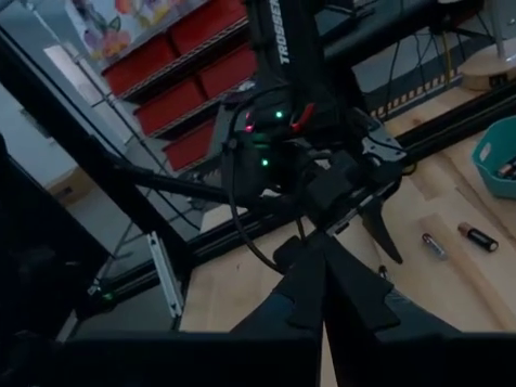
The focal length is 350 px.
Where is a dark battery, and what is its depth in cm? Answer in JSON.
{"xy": [469, 232], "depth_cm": 41.4}
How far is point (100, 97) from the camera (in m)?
2.49
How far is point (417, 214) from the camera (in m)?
0.49
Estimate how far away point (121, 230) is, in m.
3.31
